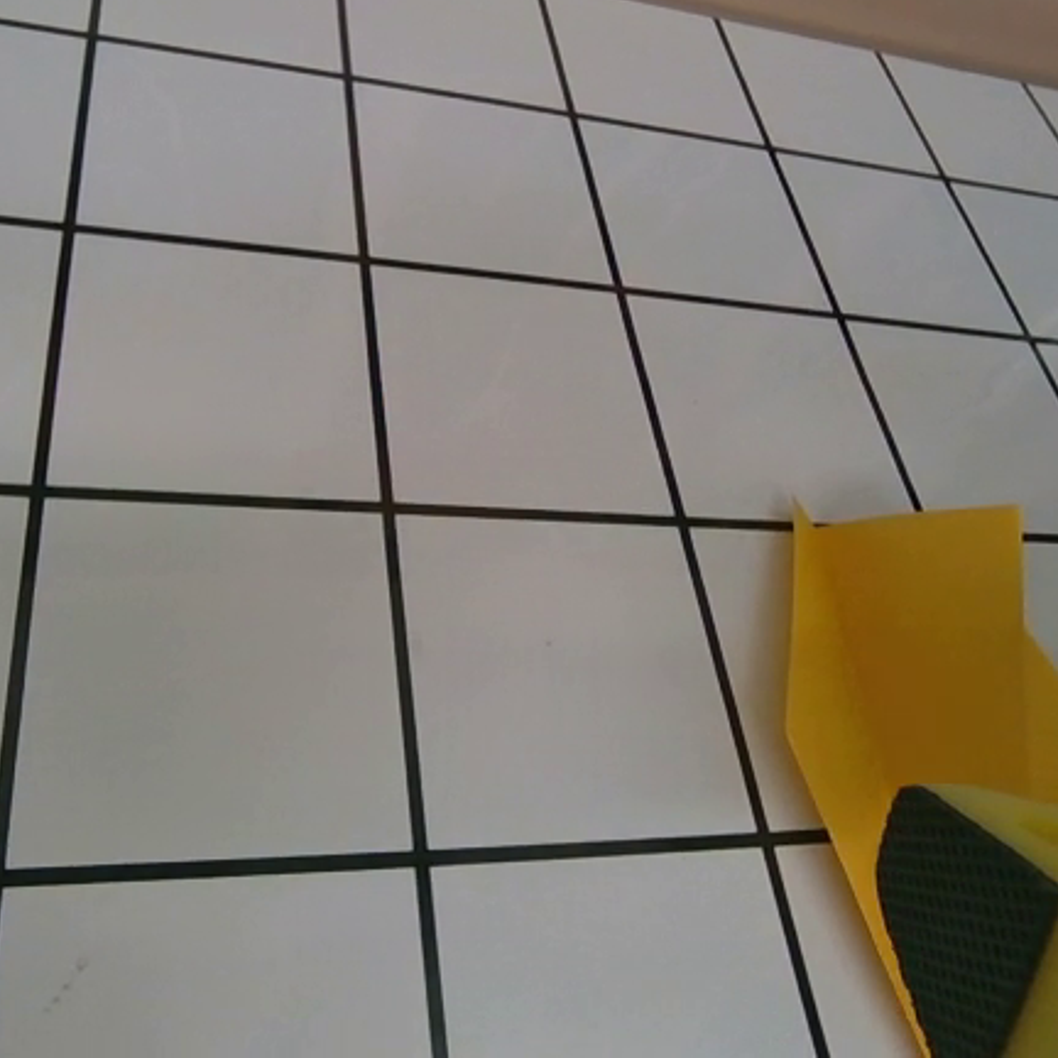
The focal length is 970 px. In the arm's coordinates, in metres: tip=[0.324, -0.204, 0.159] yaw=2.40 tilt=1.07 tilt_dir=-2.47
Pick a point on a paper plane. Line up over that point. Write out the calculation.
Paper plane: pixel (909, 645)
Going straight down, the gripper lands at: (222, 989)
Gap right in the image ≈ 0.192 m
Gap up in the image ≈ 0.096 m
Image right, in the arm's axes = (cos(yaw), sin(yaw)) = (cos(2.40), sin(2.40)) = (-0.737, 0.675)
Image up, in the arm's axes = (-sin(yaw), cos(yaw)) = (-0.675, -0.737)
Move = gap right * image right + gap up * image up = 0.192 * (-0.737, 0.675) + 0.096 * (-0.675, -0.737) = (-0.206, 0.059) m
New position = tip + move = (0.324, -0.204) + (-0.206, 0.059) = (0.118, -0.145) m
Distance to move = sqrt((-0.206)^2 + 0.059^2) = 0.214 m
Lined up to begin with (within 0.02 m)? 0.214 >= 0.02, so no
